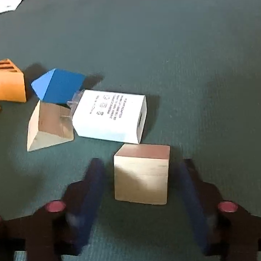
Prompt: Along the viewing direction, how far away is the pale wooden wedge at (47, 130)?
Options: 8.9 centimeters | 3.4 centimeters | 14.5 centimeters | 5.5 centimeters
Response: 14.5 centimeters

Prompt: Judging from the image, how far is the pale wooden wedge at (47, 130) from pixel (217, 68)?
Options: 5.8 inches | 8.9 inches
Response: 5.8 inches

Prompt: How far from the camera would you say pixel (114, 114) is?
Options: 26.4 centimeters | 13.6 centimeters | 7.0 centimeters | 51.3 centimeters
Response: 13.6 centimeters

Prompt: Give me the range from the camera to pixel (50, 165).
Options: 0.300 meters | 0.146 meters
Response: 0.146 meters

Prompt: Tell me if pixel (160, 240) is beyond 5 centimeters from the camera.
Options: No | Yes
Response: Yes

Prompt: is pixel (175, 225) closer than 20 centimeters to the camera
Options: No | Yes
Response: Yes

